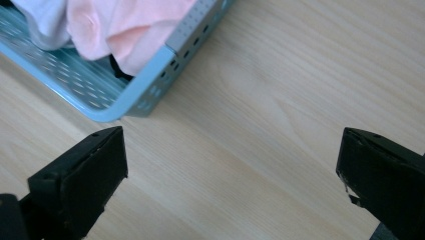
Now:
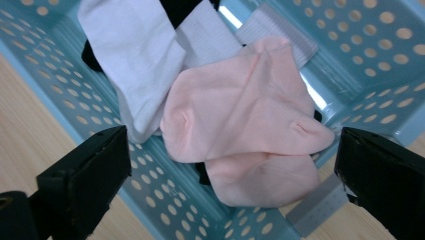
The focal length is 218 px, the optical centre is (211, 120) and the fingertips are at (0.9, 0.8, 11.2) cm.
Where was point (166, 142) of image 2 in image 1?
[76, 43]
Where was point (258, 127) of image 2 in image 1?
[149, 3]
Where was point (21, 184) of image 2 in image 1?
out of view
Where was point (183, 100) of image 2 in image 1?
[84, 1]
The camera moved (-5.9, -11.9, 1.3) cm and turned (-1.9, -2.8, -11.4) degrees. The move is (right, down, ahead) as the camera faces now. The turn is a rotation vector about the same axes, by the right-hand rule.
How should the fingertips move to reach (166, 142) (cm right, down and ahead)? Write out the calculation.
In image 1: (76, 43)
Lens distortion: small
Without the rotation = (76, 43) rotated by (1.9, 2.8, 11.4) degrees = (107, 13)
Shift in y = 13 - 142 = -129 px
Pixels from centre = 13 - 120 = -107 px
Depth = (focal length × move down - pixels from centre × move ahead) / shift = (218 × (-11.9) - (-107) × 1.3) / (-129) = (-2594.2 - (-139.1)) / (-129) = -2455.1 / (-129) = 19.0 cm
Right of the camera = (x - centre x) × depth / focal length = (166 - 211) × 19.0 / 218 = -3.9 cm
Down from the camera = (y - centre y) × depth / focal length = (142 - 120) × 19.0 / 218 = 1.9 cm
Offset = (right, down, depth) - fingertips = (-3.9, 1.9, 19.0) - (0.9, 0.8, 11.2) = (-4.8, 1.1, 7.8) cm
Between the fingers? no
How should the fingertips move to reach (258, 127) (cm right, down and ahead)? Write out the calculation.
In image 1: (149, 3)
Lens distortion: small
Without the rotation = (149, 3) rotated by (1.9, 2.8, 11.4) degrees = (184, -14)
Shift in y = -14 - 127 = -141 px
Pixels from centre = -14 - 120 = -134 px
Depth = (focal length × move down - pixels from centre × move ahead) / shift = (218 × (-11.9) - (-134) × 1.3) / (-141) = (-2594.2 - (-174.2)) / (-141) = -2420 / (-141) = 17.2 cm
Right of the camera = (x - centre x) × depth / focal length = (258 - 211) × 17.2 / 218 = 3.7 cm
Down from the camera = (y - centre y) × depth / focal length = (127 - 120) × 17.2 / 218 = 0.6 cm
Offset = (right, down, depth) - fingertips = (3.7, 0.6, 17.2) - (0.9, 0.8, 11.2) = (2.8, -0.2, 6.0) cm
Between the fingers? no
